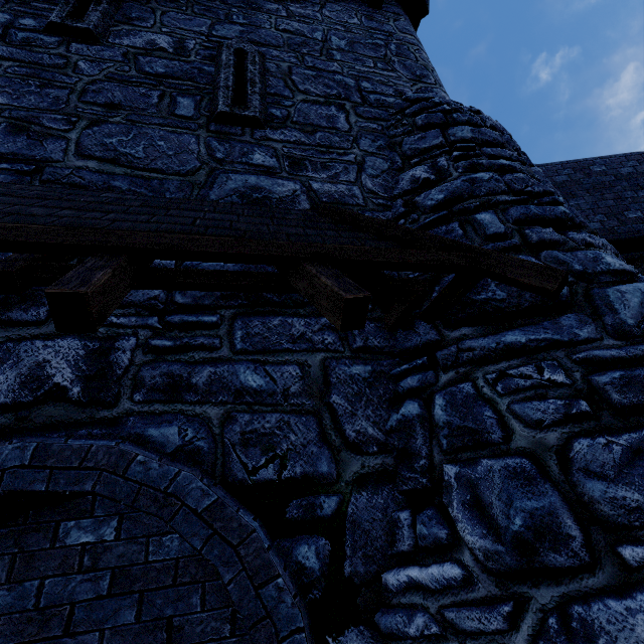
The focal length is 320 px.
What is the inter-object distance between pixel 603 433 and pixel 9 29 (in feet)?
24.3

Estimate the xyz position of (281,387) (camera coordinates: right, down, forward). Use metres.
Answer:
(-0.32, 0.52, 2.55)

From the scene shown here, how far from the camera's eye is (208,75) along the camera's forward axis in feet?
14.6

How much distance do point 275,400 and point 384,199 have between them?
9.18 ft

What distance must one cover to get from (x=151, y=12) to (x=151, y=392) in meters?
6.07

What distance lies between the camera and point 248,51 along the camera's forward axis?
4.78 meters

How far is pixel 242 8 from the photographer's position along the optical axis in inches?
224

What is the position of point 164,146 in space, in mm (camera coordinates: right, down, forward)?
(-1763, -1966, 3605)

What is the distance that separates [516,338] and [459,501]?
4.00 feet

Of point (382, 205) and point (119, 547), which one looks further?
point (382, 205)

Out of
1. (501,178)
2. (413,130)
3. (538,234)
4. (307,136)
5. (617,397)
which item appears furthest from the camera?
(413,130)

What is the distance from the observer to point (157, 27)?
15.7 feet

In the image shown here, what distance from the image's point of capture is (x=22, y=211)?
2.08 meters

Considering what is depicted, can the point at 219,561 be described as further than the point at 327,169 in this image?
No

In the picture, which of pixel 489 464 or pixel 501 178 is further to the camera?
pixel 501 178

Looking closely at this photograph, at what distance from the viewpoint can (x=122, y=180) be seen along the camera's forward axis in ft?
10.6

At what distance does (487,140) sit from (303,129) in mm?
2518

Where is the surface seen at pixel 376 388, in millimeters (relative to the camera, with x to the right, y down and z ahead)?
(463, 565, 2719)

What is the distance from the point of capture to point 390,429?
8.36 feet

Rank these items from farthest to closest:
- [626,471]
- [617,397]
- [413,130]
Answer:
[413,130]
[617,397]
[626,471]

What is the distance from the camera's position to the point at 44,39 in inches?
161

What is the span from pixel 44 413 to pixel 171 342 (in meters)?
0.89

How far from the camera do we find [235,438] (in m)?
2.31
